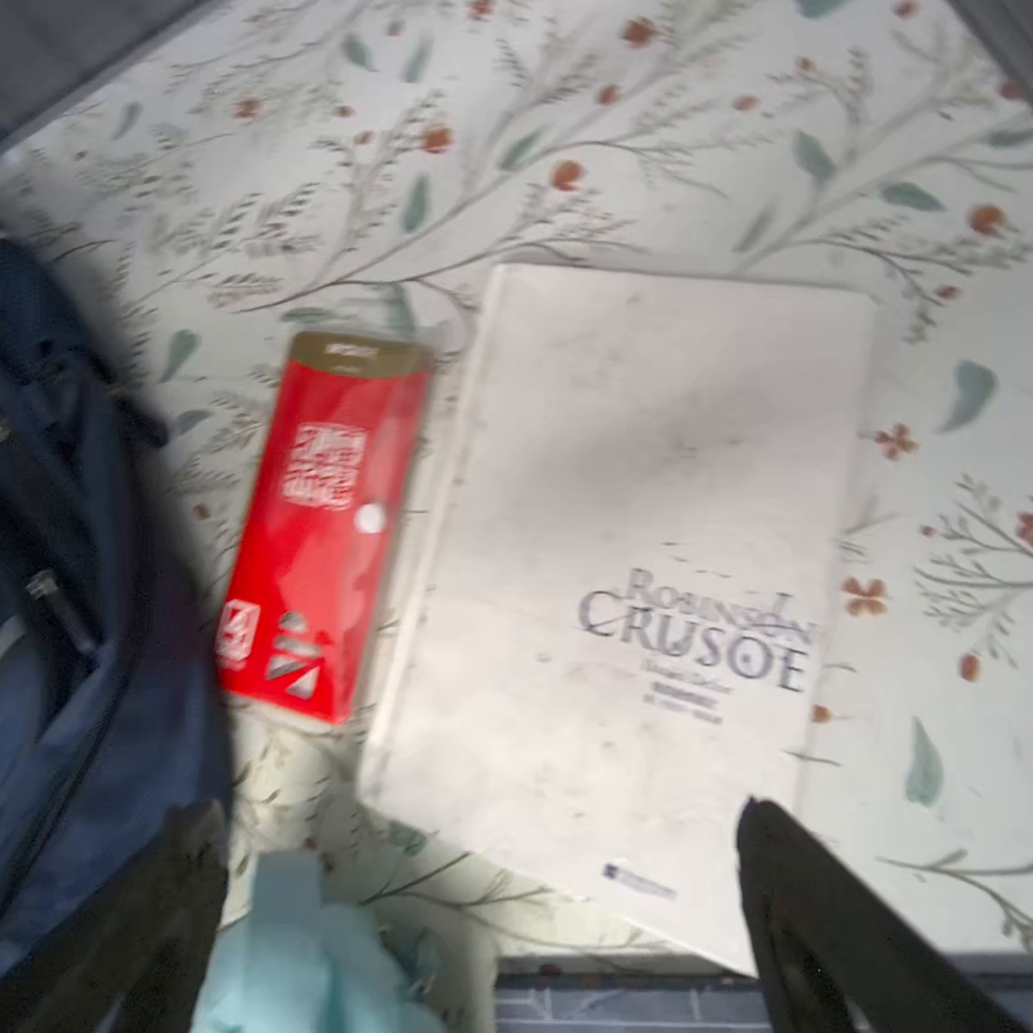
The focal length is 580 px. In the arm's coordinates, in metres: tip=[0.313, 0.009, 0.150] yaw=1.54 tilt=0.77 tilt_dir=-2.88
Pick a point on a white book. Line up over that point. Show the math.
White book: at (621, 596)
Going straight down, the gripper lands at: (573, 739)
Offset right in the image ~ 0.021 m
Offset up in the image ~ 0.049 m
Image right, in the arm's axes = (cos(yaw), sin(yaw)) = (cos(1.54), sin(1.54)) = (0.031, 1.000)
Image up, in the arm's axes = (-sin(yaw), cos(yaw)) = (-1.000, 0.031)
Move = offset right * image right + offset up * image up = 0.021 * (0.031, 1.000) + 0.049 * (-1.000, 0.031) = (-0.048, 0.023) m
New position = tip + move = (0.313, 0.009) + (-0.048, 0.023) = (0.265, 0.032) m
Length of the move = sqrt((-0.048)**2 + 0.023**2) = 0.053 m
Lined up before moving (within 0.02 m)? 0.053 >= 0.02, so no
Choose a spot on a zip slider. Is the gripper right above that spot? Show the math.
Zip slider: at (42, 586)
Going straight down, the gripper lands at: (573, 739)
Offset right in the image ~ -0.215 m
Offset up in the image ~ 0.056 m
Image right, in the arm's axes = (cos(yaw), sin(yaw)) = (cos(1.54), sin(1.54)) = (0.031, 1.000)
Image up, in the arm's axes = (-sin(yaw), cos(yaw)) = (-1.000, 0.031)
Move = offset right * image right + offset up * image up = -0.215 * (0.031, 1.000) + 0.056 * (-1.000, 0.031) = (-0.063, -0.213) m
New position = tip + move = (0.313, 0.009) + (-0.063, -0.213) = (0.250, -0.204) m
Length of the move = sqrt((-0.063)**2 + (-0.213)**2) = 0.222 m
Lined up (within 0.02 m)? 0.222 >= 0.02, so no
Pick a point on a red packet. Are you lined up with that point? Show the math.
Red packet: at (300, 611)
Going straight down, the gripper lands at: (573, 739)
Offset right in the image ~ -0.120 m
Offset up in the image ~ 0.047 m
Image right, in the arm's axes = (cos(yaw), sin(yaw)) = (cos(1.54), sin(1.54)) = (0.031, 1.000)
Image up, in the arm's axes = (-sin(yaw), cos(yaw)) = (-1.000, 0.031)
Move = offset right * image right + offset up * image up = -0.120 * (0.031, 1.000) + 0.047 * (-1.000, 0.031) = (-0.051, -0.119) m
New position = tip + move = (0.313, 0.009) + (-0.051, -0.119) = (0.262, -0.110) m
Length of the move = sqrt((-0.051)**2 + (-0.119)**2) = 0.129 m
Lined up (within 0.02 m)? 0.129 >= 0.02, so no
